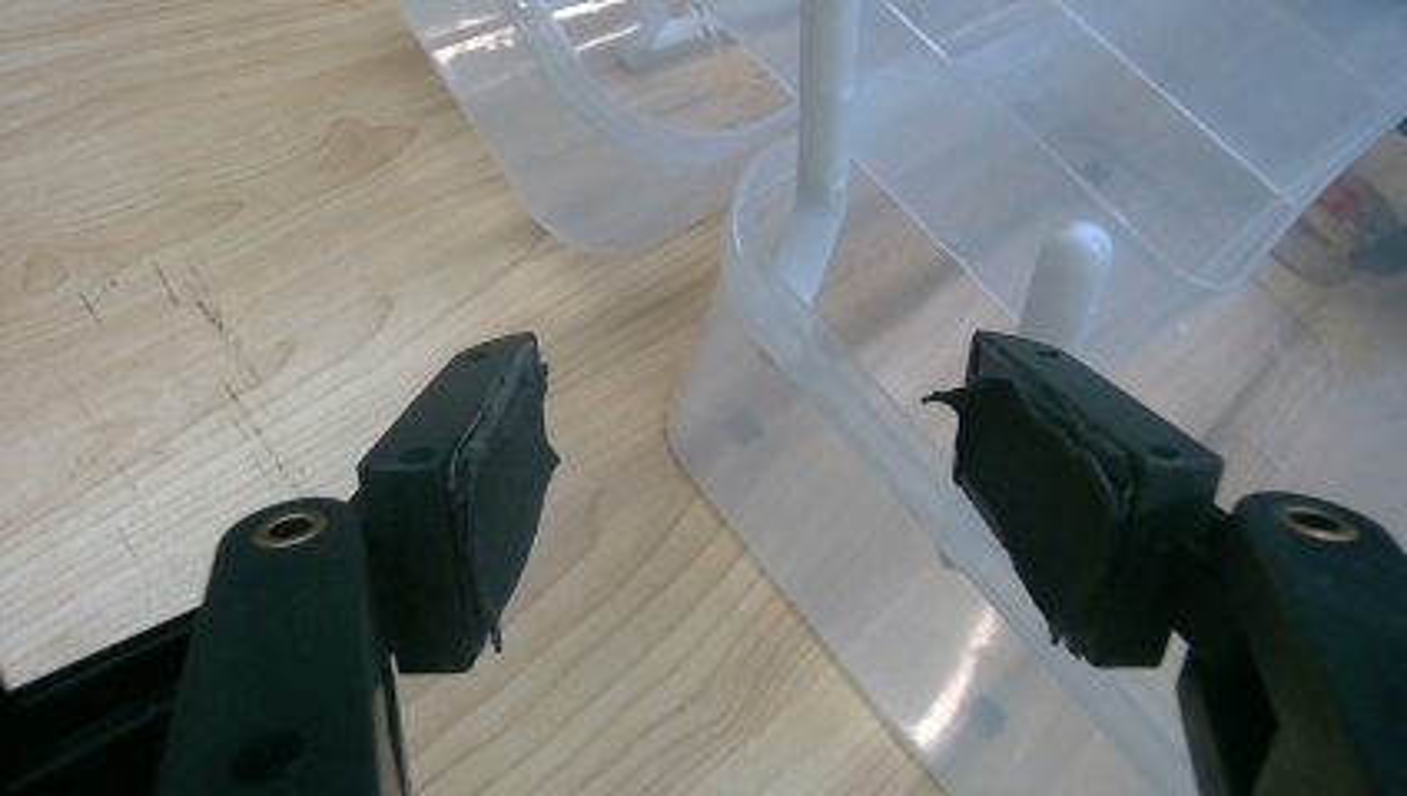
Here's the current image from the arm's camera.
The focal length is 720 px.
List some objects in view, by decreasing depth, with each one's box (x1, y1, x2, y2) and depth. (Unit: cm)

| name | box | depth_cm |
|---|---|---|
| clear plastic bin | [670, 149, 1407, 793] | 24.5 |
| white plastic rod | [777, 0, 859, 305] | 14.3 |
| white plastic rod | [1019, 222, 1112, 355] | 11.1 |

